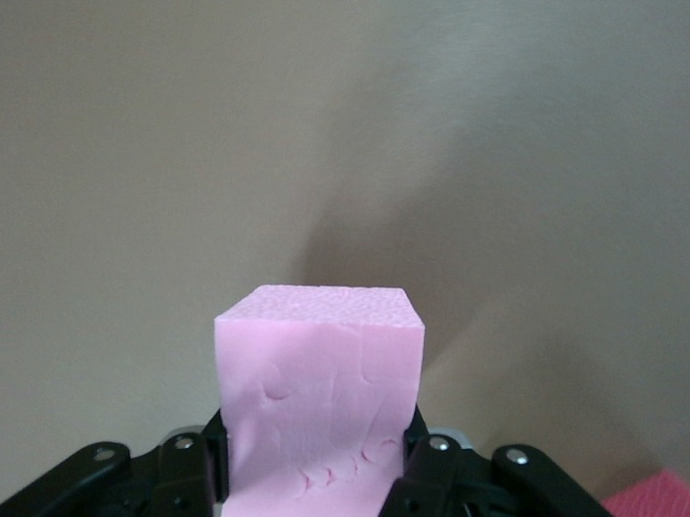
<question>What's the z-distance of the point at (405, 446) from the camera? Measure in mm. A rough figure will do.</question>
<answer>~124 mm</answer>
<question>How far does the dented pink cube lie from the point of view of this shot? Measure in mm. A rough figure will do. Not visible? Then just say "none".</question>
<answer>~121 mm</answer>
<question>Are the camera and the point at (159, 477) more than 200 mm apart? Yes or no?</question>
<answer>No</answer>
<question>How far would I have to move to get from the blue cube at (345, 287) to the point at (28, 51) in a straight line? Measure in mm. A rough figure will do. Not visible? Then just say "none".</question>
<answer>none</answer>
